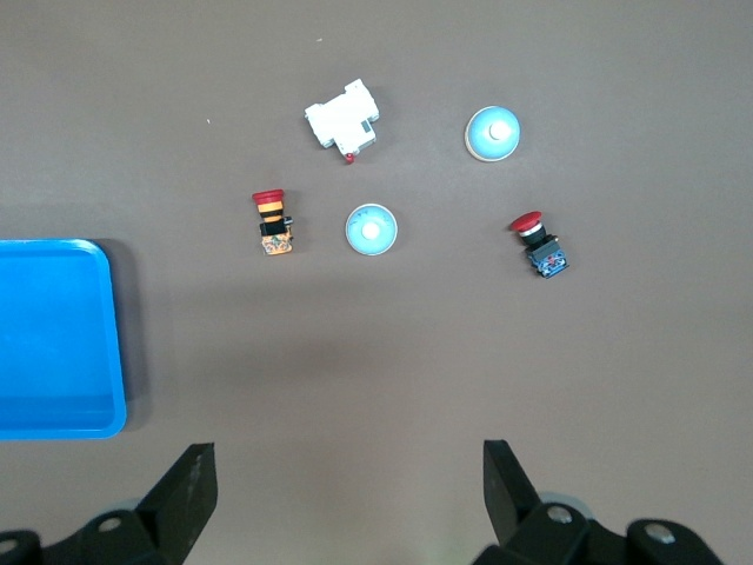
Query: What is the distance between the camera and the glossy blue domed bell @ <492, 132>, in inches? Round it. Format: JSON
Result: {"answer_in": 20}
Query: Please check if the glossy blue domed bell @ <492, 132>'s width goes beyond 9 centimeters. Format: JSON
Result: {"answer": false}
